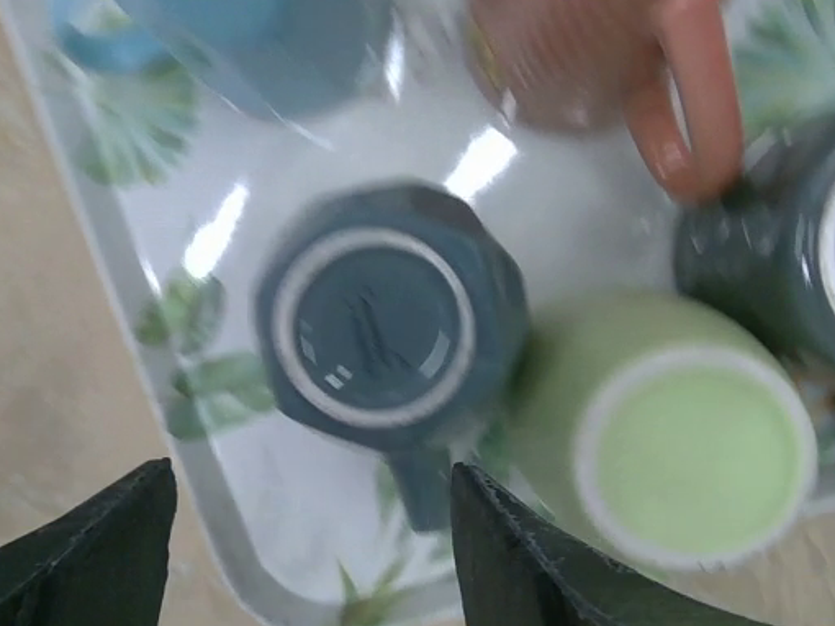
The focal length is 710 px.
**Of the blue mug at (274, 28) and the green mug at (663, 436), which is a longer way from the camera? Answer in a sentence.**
The blue mug sits farther back.

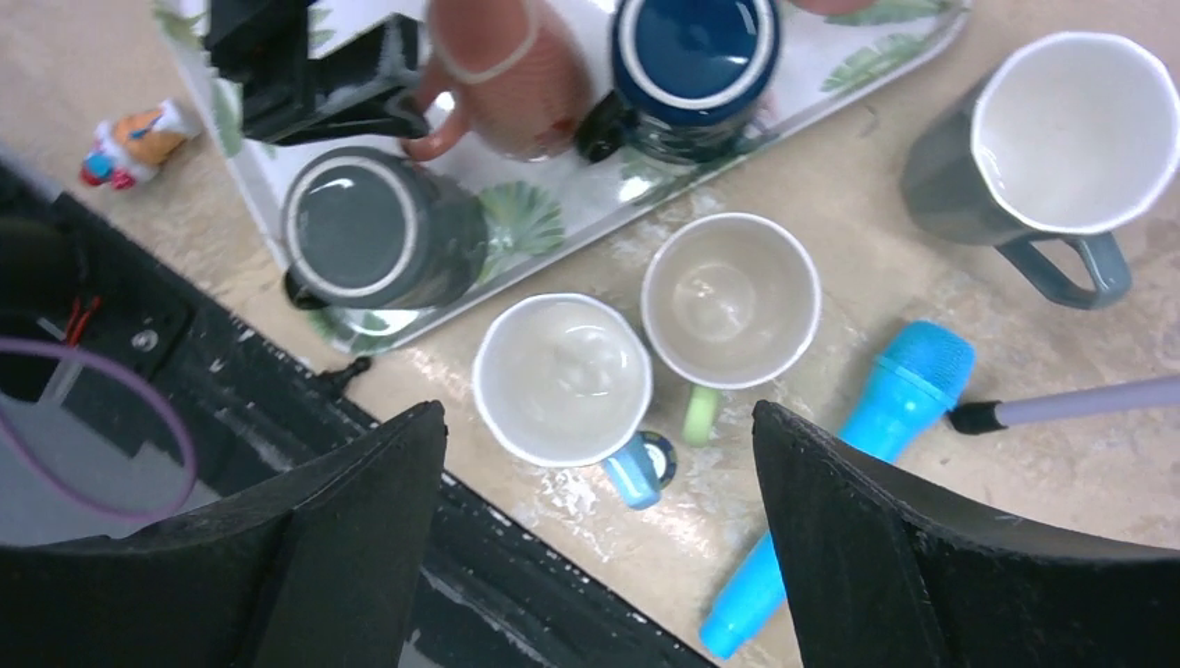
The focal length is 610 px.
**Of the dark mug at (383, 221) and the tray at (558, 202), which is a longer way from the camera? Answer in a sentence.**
The tray sits farther back.

